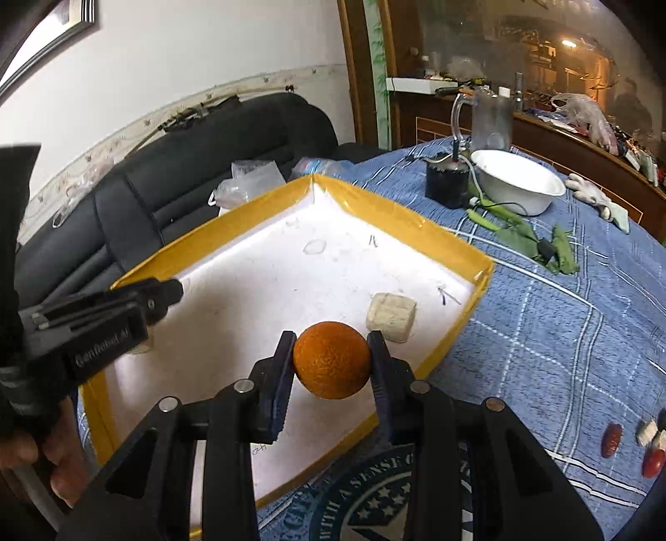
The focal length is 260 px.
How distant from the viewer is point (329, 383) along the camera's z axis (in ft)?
0.304

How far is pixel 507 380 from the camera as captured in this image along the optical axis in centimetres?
13.9

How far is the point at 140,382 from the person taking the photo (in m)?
0.162

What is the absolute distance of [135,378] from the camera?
6.45 inches

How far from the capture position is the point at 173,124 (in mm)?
738

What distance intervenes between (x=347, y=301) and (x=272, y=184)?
50.6cm

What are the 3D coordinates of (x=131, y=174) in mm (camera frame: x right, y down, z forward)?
(-680, -342, 633)

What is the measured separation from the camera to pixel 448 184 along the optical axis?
27.1 cm

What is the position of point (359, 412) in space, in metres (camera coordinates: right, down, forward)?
(0.018, 0.086, 0.143)

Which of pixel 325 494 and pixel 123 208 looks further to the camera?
pixel 123 208

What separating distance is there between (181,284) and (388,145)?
1.347 m

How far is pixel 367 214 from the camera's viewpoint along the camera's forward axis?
260mm

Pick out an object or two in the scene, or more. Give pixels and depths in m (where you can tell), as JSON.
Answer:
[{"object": "pale cream chunk", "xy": [391, 317], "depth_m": 0.159}, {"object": "blue checked tablecloth", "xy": [562, 333]}, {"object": "glass jug", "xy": [489, 121]}, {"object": "white bowl", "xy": [518, 180], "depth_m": 0.295}, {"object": "black pot", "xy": [446, 183], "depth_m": 0.271}]

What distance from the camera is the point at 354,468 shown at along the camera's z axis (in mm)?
118

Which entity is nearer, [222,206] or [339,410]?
[339,410]

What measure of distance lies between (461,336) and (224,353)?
0.599 ft

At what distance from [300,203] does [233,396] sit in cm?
26.2

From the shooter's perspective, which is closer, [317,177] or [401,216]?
[401,216]
